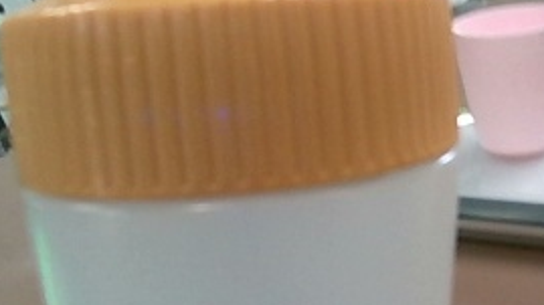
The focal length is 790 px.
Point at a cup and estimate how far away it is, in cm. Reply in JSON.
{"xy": [512, 45], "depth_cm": 45.7}
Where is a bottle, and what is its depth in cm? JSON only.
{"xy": [235, 122], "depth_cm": 7.0}
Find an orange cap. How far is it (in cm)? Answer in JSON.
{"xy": [247, 71], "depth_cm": 6.9}
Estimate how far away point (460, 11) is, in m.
1.09
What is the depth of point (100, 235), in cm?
7.4
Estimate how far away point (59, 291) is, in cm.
7.9
